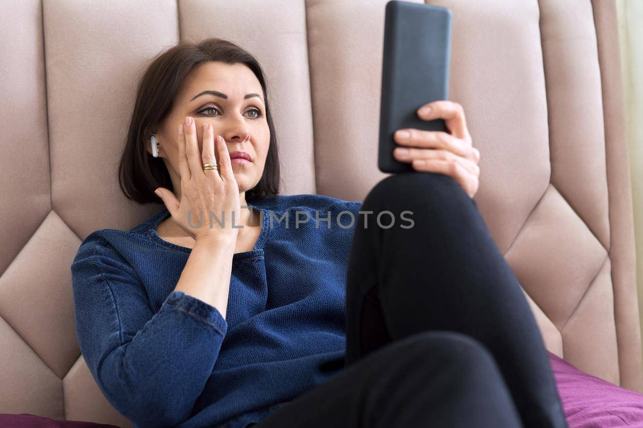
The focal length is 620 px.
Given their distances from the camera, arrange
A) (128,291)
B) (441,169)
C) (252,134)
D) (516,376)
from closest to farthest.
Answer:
(516,376)
(441,169)
(128,291)
(252,134)

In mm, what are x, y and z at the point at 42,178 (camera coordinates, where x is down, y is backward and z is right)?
(-71, -1216, -552)

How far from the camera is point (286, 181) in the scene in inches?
51.7

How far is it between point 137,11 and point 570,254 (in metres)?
1.06

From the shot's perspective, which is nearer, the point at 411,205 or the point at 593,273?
the point at 411,205

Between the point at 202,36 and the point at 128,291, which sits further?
the point at 202,36

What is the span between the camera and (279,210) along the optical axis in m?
1.18

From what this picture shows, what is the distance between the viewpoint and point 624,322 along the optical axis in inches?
56.0

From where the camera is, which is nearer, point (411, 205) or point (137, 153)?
point (411, 205)

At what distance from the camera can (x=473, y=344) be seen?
1.73 feet

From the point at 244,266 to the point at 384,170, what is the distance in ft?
1.13

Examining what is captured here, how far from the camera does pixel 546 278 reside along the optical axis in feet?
4.52

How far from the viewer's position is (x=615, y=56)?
1.45 meters

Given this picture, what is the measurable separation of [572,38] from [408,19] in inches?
31.1

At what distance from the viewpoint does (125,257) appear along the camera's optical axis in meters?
1.01

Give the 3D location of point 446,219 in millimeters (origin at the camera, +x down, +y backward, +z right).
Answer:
(6, -687, 137)

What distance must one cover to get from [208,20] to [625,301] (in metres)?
1.10

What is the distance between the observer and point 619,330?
4.68 ft

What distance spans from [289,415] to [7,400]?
776 millimetres

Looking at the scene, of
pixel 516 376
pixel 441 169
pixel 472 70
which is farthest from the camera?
pixel 472 70

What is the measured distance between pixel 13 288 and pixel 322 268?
23.8 inches

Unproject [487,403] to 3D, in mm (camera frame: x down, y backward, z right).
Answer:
(149, -495, 131)

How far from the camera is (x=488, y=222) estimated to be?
1.37 meters
